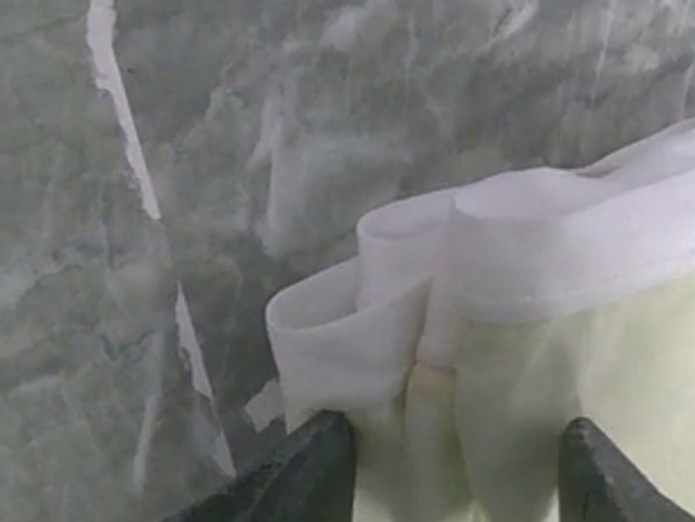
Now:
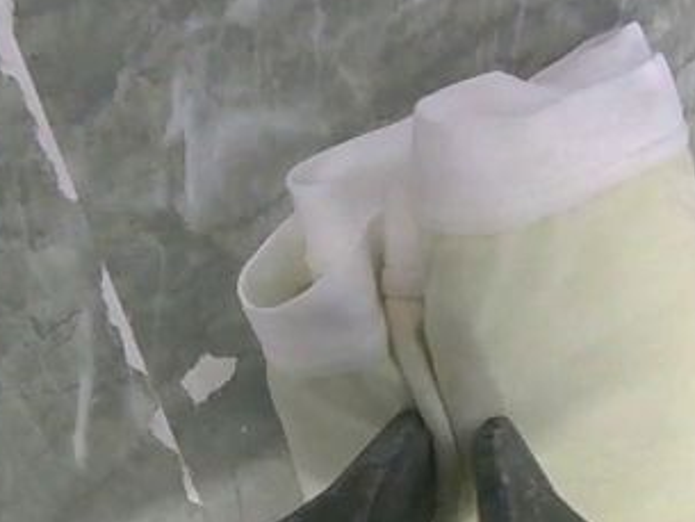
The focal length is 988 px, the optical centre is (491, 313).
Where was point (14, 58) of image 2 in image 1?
[111, 71]
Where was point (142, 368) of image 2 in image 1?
[208, 392]
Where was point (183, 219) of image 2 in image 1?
[262, 243]
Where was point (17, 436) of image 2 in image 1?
[77, 458]
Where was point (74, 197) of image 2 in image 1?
[156, 215]
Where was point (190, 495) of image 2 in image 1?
out of view
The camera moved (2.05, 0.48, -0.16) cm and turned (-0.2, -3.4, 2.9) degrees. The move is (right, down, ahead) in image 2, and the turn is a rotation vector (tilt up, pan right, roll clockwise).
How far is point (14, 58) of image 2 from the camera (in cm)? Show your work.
Same point in image 1: (111, 71)
Lens distortion: small
Without the rotation = (111, 71) rotated by (0.2, 3.4, -2.9) degrees = (165, 90)
Parallax in x = 165 − 14 = 151 px
Pixels from centre = 165 − 491 = -326 px
Depth = (focal length × move right − pixels from centre × move ahead) ÷ parallax = (988 × 2.05 − (-326) × (-0.16)) ÷ 151 = (2025.4 − 52.16) ÷ 151 = 1973.24 ÷ 151 = 13.1 cm
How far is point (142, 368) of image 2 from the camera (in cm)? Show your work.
Same point in image 1: (208, 392)
Lens distortion: small
Without the rotation = (208, 392) rotated by (0.2, 3.4, -2.9) degrees = (275, 400)
Parallax in x = 275 − 142 = 133 px
Pixels from centre = 275 − 491 = -216 px
Depth = (focal length × move right − pixels from centre × move ahead) ÷ parallax = (988 × 2.05 − (-216) × (-0.16)) ÷ 133 = (2025.4 − 34.56) ÷ 133 = 1990.84 ÷ 133 = 15.0 cm
